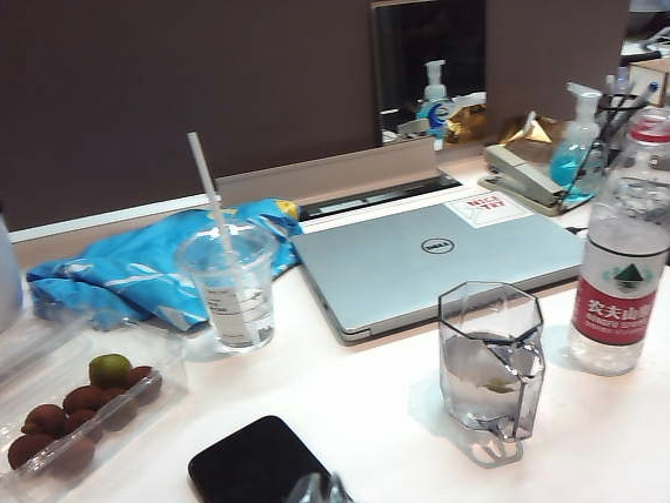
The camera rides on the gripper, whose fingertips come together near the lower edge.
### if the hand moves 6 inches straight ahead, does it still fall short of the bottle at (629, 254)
yep

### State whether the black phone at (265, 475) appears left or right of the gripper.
left

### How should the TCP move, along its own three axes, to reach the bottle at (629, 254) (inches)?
right by 8.1 inches, then down by 4.1 inches, then forward by 12.4 inches

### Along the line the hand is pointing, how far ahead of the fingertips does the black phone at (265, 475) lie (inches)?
8.5 inches

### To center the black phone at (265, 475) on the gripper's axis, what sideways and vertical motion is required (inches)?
left by 2.9 inches, then down by 9.4 inches

